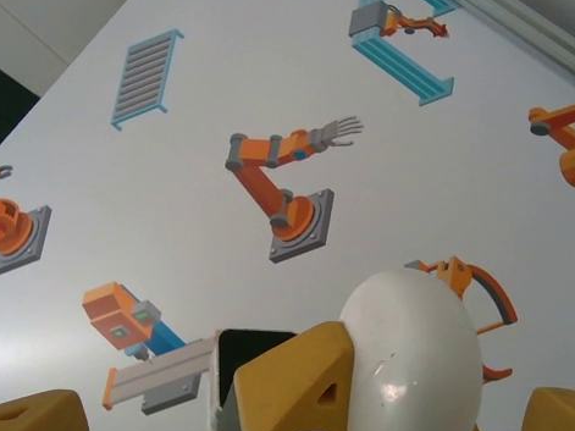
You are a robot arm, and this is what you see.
Query: I want to know how far the surface at (425, 3) is from the camera. Report lengths in meters.
Result: 0.697 m
Query: How much distance lies between the surface at (167, 61) and the surface at (465, 357), point to point (meters)?
Result: 0.714 m
Query: For the surface at (167, 61) and the surface at (25, 47), which is farther from the camera?
Result: the surface at (25, 47)
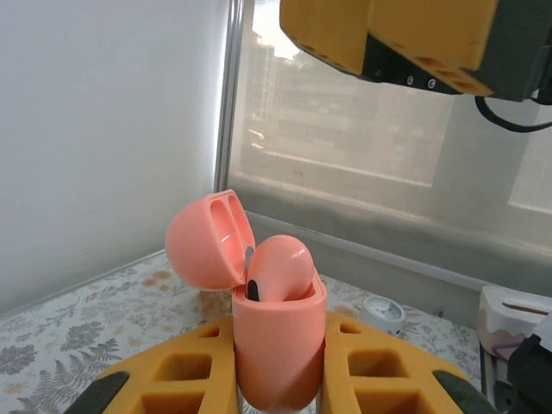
Query: I want to know how far the surface at (105, 71) is from the camera. Report lengths in meters.
Result: 0.663 m
Query: How much distance lies between the surface at (105, 71) and the surface at (374, 109), point to point (meters)?
Result: 0.598 m
Query: For the surface at (201, 210) and the surface at (487, 224), which is farther from the camera?
Result: the surface at (487, 224)
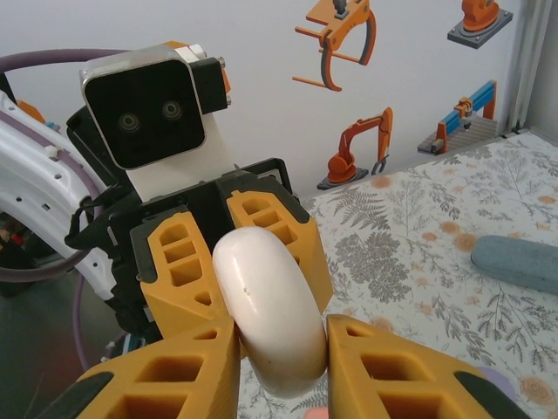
Query: I want to know how far the surface at (13, 73) is from the camera. Report lengths in meters.
Result: 0.573 m
Query: How much distance lies between the surface at (13, 73) and the surface at (137, 72), point to point (meters)?
Result: 0.618 m
Query: For the surface at (309, 28) and the surface at (137, 72), which is farther from the camera?
Result: the surface at (309, 28)
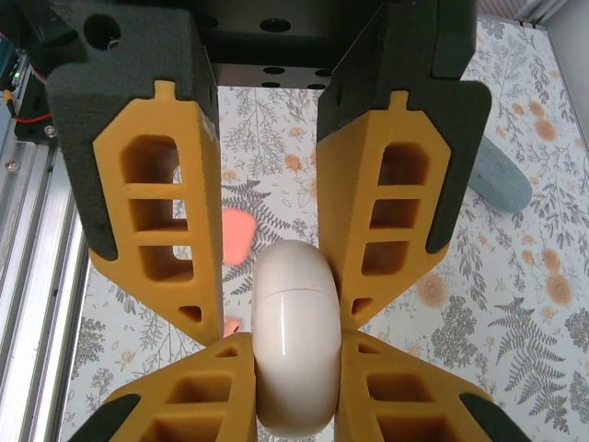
Query: I want to know how far the surface at (301, 266) is from the camera. Report lengths in meters.
Result: 0.087 m
Query: How much distance lies between the surface at (153, 375) and the surface at (158, 310), point to point (meters)?
Result: 0.018 m
Query: For the surface at (560, 388) and the surface at (153, 375), which is farther from the camera?
Result: the surface at (560, 388)
